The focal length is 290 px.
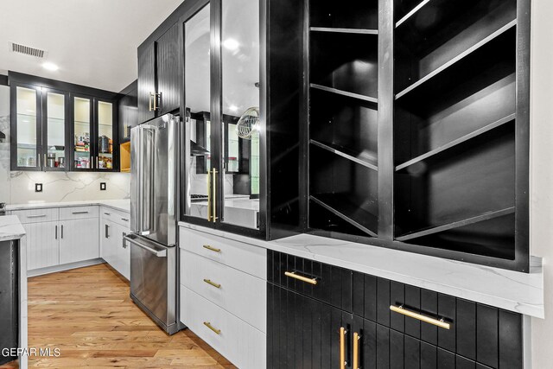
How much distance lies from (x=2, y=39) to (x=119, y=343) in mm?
2961

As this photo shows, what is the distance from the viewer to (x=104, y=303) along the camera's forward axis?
2811mm

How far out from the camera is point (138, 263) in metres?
2.65

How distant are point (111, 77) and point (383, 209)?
12.7 ft

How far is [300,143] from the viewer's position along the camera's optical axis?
169 cm

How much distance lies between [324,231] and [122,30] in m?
2.51

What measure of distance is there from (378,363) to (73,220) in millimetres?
4119

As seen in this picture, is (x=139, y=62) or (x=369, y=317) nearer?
(x=369, y=317)

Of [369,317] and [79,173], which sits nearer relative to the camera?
[369,317]

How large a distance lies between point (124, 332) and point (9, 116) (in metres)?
3.24

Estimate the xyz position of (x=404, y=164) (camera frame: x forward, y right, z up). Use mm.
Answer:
(1305, 578, 89)

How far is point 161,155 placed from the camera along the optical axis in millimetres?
2289

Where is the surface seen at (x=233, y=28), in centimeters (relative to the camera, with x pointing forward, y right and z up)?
(174, -26, 94)

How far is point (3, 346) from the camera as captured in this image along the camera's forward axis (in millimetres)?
1793

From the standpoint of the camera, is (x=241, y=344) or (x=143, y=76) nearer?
(x=241, y=344)

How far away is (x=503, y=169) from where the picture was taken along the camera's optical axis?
3.79 feet

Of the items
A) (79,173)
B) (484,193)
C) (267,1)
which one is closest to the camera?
(484,193)

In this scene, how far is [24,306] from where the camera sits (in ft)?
5.73

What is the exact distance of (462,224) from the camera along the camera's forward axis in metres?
1.16

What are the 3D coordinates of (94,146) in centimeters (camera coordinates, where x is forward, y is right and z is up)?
(419, -263, 55)

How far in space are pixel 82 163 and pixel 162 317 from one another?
290cm

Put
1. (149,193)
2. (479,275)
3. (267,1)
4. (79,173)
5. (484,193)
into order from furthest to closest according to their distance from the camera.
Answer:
(79,173), (149,193), (267,1), (484,193), (479,275)

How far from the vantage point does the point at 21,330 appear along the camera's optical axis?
69.2 inches
